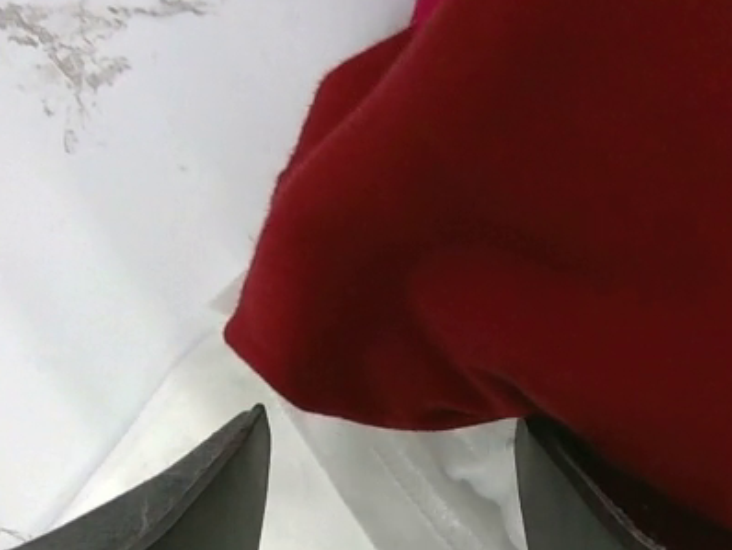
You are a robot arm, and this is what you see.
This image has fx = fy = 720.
What's the depth to the surface at (488,416)? 14.0 cm
What depth does the camera see the surface at (675,420) at? 11.0 cm
From this vantage point, how far off is the surface at (240,398)? 19.5 cm
